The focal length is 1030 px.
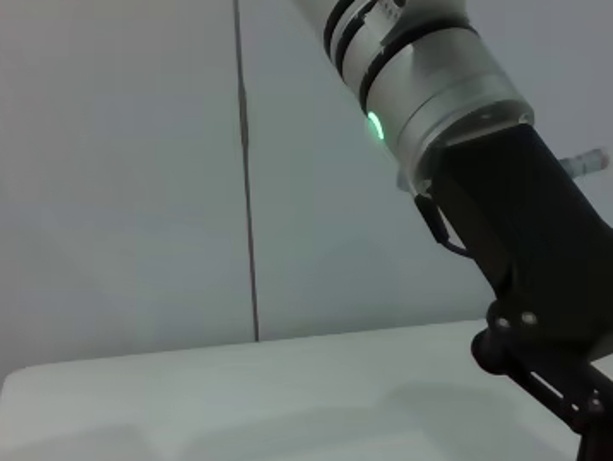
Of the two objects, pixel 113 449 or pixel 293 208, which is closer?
pixel 113 449

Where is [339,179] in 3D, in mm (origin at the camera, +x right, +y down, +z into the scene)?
(27, -41, 831)

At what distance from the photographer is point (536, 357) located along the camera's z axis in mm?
371

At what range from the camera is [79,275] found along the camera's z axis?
80.0cm

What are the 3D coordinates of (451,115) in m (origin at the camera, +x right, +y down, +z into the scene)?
(0.058, -0.046, 0.417)

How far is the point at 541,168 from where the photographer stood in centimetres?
40.7

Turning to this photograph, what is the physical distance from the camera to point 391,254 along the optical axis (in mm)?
860

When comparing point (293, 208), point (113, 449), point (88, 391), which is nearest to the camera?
point (113, 449)

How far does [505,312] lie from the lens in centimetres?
37.3

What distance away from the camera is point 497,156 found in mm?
412

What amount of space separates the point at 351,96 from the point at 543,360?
473 mm

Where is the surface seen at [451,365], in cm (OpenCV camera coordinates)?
(10.8, 10.1, 76.4)

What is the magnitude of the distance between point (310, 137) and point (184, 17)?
0.13 meters

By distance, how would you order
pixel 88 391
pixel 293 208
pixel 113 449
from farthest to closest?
pixel 293 208
pixel 88 391
pixel 113 449

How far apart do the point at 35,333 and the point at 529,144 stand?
0.50 m

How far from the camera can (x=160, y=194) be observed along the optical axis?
2.620ft

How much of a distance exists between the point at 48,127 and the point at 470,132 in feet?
1.42

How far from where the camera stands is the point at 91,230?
31.25 inches

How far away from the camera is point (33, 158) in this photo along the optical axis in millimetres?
772

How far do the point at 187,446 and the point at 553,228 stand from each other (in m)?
0.32

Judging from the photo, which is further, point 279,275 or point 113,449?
point 279,275

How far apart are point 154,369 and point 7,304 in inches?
4.98

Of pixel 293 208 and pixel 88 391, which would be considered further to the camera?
pixel 293 208
